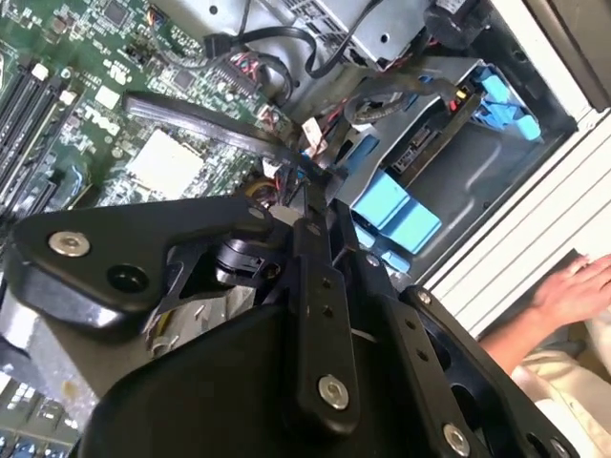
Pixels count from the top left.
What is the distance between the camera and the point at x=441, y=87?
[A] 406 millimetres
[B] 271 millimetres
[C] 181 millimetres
[C] 181 millimetres
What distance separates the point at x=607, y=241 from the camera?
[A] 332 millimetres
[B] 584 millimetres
[B] 584 millimetres
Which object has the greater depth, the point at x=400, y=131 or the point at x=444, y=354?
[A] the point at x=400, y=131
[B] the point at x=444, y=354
[A] the point at x=400, y=131
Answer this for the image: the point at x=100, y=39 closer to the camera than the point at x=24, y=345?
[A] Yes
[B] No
[B] No
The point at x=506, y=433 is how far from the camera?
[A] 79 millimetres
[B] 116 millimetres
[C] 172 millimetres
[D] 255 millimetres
[A] 79 millimetres
